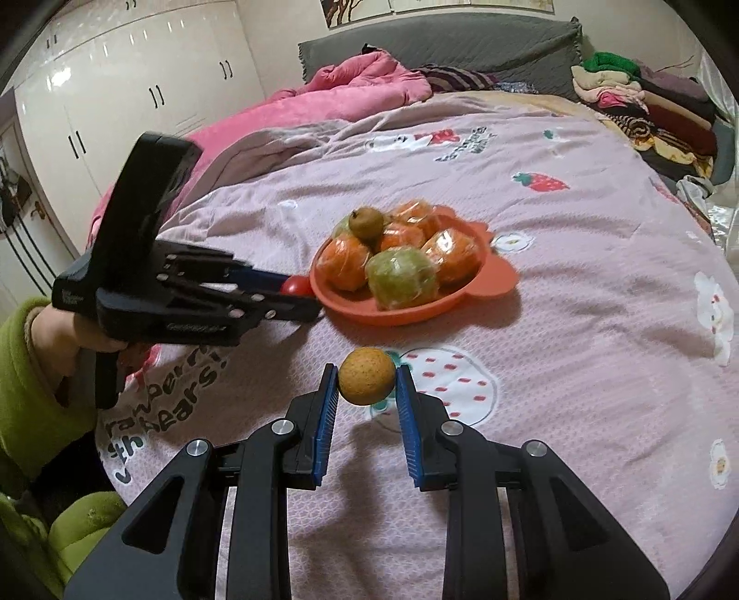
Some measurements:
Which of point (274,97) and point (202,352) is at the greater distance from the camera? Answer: point (274,97)
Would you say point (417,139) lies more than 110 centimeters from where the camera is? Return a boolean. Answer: false
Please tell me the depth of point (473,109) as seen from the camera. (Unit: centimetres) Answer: 58.1 centimeters
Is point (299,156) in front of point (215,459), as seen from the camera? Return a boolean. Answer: false
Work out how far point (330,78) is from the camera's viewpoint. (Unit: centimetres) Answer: 110.3 centimeters
